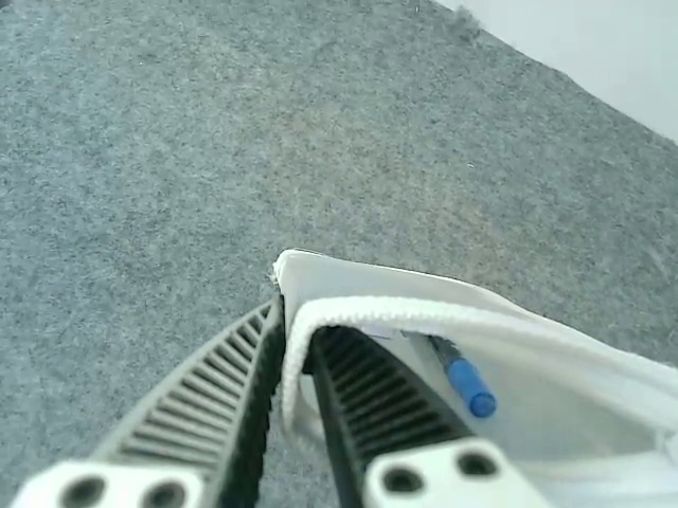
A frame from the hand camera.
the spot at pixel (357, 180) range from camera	33.0 cm
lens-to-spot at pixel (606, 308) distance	30.5 cm
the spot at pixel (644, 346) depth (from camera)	29.6 cm
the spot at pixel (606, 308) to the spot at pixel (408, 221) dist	13.7 cm
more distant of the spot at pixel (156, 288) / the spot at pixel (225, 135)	the spot at pixel (225, 135)
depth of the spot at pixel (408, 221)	32.0 cm
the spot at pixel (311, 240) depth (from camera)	30.6 cm
